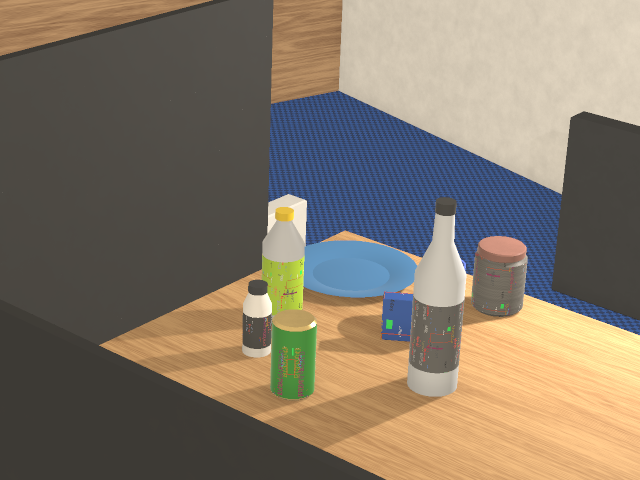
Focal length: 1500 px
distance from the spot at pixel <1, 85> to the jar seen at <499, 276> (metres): 0.9
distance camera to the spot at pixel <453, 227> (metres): 2.2
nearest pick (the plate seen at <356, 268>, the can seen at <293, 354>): can
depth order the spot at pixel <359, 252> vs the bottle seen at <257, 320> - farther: spot at pixel <359, 252>
